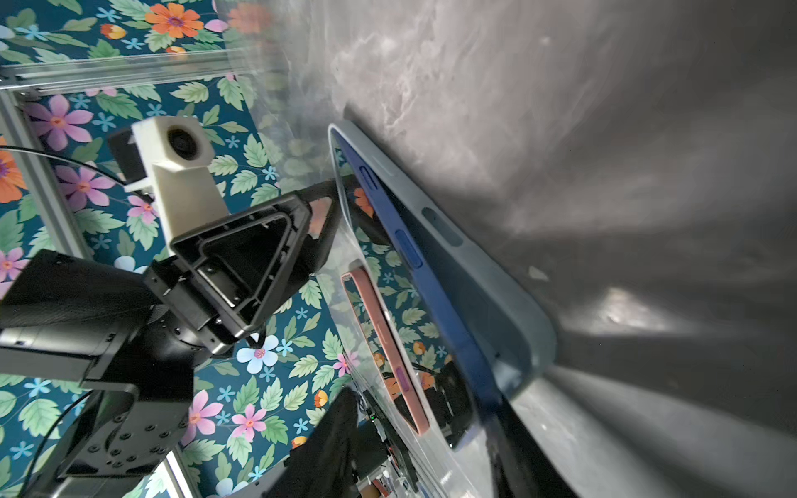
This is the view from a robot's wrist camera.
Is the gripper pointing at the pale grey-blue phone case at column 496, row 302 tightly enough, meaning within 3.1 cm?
no
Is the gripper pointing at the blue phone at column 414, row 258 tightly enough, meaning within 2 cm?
no
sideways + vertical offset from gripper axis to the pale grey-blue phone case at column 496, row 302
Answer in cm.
2.6 cm to the right and 3.4 cm up
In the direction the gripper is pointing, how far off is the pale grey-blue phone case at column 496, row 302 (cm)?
0.6 cm
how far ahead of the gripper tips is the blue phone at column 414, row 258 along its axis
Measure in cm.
2.0 cm
